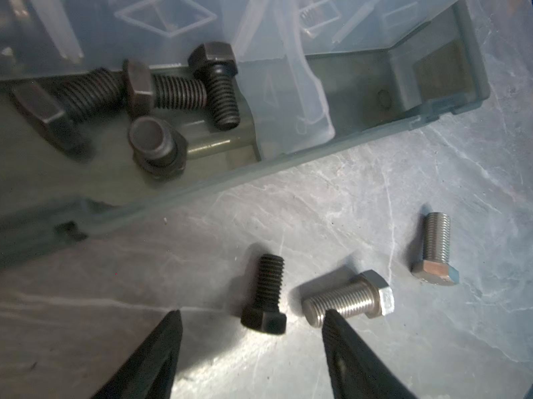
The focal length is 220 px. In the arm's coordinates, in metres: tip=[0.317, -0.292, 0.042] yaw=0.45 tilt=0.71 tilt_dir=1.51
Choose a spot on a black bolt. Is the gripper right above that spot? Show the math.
Black bolt: pixel (265, 293)
Spot straight below the gripper: (239, 313)
Gap right in the picture ≈ 0.012 m
Gap up in the picture ≈ 0.007 m
Picture right, in the arm's axes = (cos(yaw), sin(yaw)) = (cos(0.45), sin(0.45)) = (0.900, 0.435)
Picture up, in the arm's axes = (-sin(yaw), cos(yaw)) = (-0.435, 0.900)
Move = gap right * picture right + gap up * picture up = 0.012 * (0.900, 0.435) + 0.007 * (-0.435, 0.900) = (0.008, 0.012) m
Goal = tip + move = (0.317, -0.292) + (0.008, 0.012) = (0.325, -0.280) m
Distance to move = sqrt(0.008^2 + 0.012^2) = 0.014 m
Lined up (within 0.02 m)? 0.014 < 0.02, so yes
